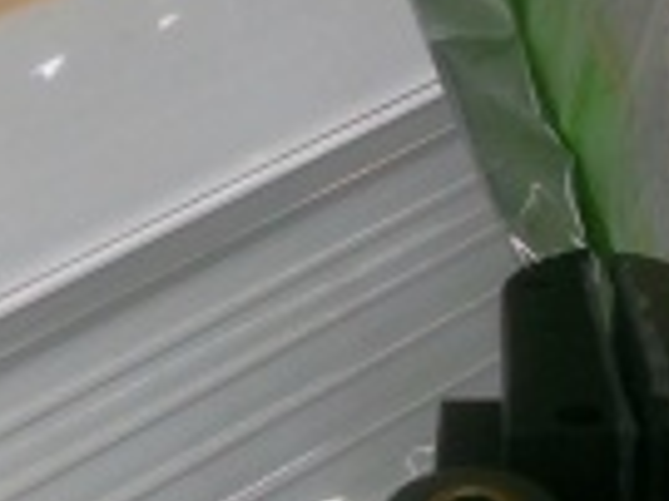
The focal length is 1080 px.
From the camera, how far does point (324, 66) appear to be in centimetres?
20.7

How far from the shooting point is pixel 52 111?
0.206 m

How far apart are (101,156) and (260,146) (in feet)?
0.090

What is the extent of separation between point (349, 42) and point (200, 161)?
0.117 ft

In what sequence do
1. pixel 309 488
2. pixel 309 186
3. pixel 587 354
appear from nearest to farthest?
1. pixel 587 354
2. pixel 309 488
3. pixel 309 186

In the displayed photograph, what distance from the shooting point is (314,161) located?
0.655ft

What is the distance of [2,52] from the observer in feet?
0.693

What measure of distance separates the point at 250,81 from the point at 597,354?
12.7cm

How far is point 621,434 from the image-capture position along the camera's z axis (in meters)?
0.080

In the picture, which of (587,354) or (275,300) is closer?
(587,354)

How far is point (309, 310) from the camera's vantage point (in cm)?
18.9

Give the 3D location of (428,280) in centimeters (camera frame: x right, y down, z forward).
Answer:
(1.7, 0.5, 19.0)

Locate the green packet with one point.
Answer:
(666, 2)

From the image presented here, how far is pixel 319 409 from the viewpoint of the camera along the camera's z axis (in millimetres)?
182

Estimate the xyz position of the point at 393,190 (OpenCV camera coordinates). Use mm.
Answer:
(11, -10, 197)

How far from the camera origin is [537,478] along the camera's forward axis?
0.081 meters
